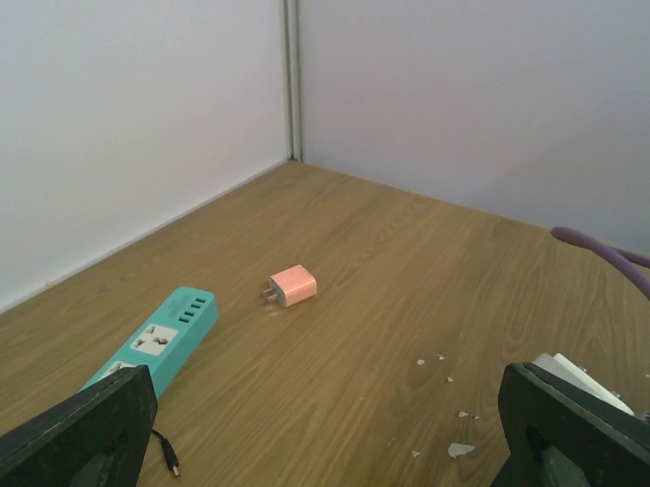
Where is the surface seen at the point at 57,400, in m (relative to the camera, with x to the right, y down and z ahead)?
(-0.246, 0.141, 0.364)

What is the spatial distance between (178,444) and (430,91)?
0.615 meters

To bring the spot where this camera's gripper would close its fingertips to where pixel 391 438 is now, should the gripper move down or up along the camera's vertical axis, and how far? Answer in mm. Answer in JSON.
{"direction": "down", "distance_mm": 128}

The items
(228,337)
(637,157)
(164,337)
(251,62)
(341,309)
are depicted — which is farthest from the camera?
(251,62)

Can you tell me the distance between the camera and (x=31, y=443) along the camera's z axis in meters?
0.061

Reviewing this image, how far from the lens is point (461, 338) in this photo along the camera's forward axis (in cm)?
42.8

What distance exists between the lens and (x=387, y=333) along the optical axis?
0.435 metres

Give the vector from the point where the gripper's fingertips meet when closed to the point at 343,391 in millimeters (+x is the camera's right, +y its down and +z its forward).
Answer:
(18, 101, 278)

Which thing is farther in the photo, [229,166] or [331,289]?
[229,166]

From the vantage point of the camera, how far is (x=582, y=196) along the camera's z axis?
1.982ft

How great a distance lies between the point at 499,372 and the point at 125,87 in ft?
1.866

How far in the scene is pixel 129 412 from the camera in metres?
0.083

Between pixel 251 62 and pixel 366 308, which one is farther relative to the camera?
pixel 251 62

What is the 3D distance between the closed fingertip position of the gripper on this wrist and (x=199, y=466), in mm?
280

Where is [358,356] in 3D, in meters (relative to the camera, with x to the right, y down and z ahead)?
(0.035, 0.112, 0.408)

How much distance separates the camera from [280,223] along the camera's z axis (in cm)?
62.4

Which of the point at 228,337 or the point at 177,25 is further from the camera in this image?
the point at 177,25

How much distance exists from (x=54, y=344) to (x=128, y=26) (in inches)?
15.60

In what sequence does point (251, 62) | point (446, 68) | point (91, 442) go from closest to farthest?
point (91, 442) → point (446, 68) → point (251, 62)

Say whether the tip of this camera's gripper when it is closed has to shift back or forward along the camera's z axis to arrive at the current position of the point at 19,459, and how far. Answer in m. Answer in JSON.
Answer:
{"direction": "back", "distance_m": 0.037}

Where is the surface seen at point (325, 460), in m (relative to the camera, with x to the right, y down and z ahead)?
(0.002, 0.172, 0.321)

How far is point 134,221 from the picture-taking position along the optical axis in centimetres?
60.6

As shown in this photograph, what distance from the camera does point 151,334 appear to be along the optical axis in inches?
15.42

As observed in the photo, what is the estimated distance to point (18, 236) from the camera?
477 mm

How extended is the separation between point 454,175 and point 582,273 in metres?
0.269

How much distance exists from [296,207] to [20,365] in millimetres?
418

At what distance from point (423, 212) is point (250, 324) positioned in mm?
350
